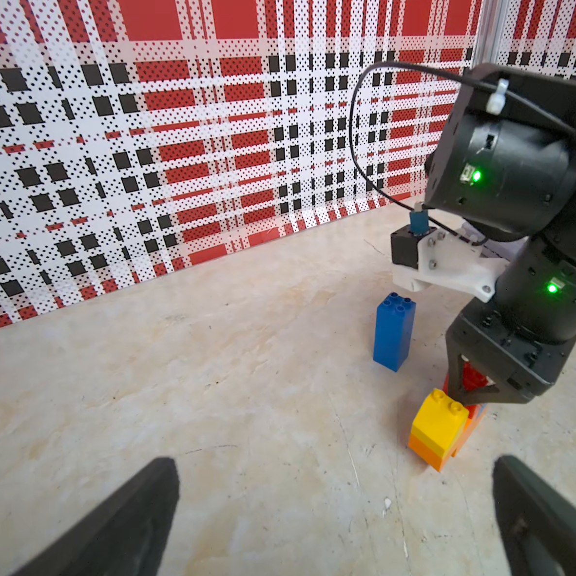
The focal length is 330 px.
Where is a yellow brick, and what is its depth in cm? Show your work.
Position in the image: (441, 417)
Edge pixels: (424, 444), (455, 401)
Size in the image = √((455 - 424)² + (444 - 401)²) = 53 px
Physical size ≈ 4.2 cm
Distance from the camera = focal length · physical size / size in the image = 330 · 4.2 / 53 = 26.2 cm
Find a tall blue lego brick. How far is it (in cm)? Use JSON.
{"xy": [396, 310], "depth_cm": 34.3}
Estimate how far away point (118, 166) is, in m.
0.480
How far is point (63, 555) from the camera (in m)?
0.061
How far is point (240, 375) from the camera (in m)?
0.380
